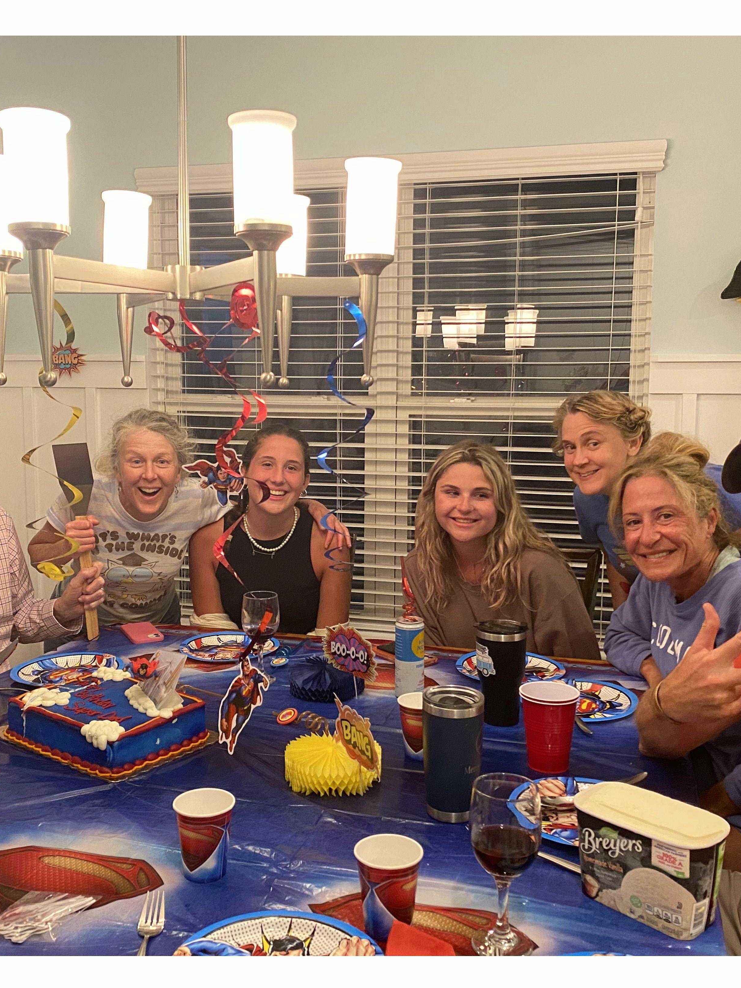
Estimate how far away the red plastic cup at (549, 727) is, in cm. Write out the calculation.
Edges: (549, 681), (549, 774)
Actual size ≈ 16.3 cm
Size in the image = 774 − 681 = 93 px
Focal length ≈ 870 px
Distance = focal length × actual size ÷ size in the image = 870 × 16.3 ÷ 93 = 152.5 cm
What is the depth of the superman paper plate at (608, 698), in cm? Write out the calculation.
Edges: (577, 700), (637, 700)
Actual size ≈ 13.0 cm
Size in the image = 637 − 577 = 60 px
Distance = focal length × actual size ÷ size in the image = 870 × 13.0 ÷ 60 = 188.5 cm
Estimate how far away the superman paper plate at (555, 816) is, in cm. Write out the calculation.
Edges: (509, 805), (601, 780)
Actual size ≈ 14.5 cm
Size in the image = √((601 − 509)² + (805 − 780)²) = 95 px
Distance = focal length × actual size ÷ size in the image = 870 × 14.5 ÷ 95 = 132.8 cm
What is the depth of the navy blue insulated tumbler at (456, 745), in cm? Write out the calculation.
Edges: (452, 685), (452, 822)
Actual size ≈ 21.6 cm
Size in the image = 822 − 685 = 137 px
Distance = focal length × actual size ÷ size in the image = 870 × 21.6 ÷ 137 = 137.2 cm
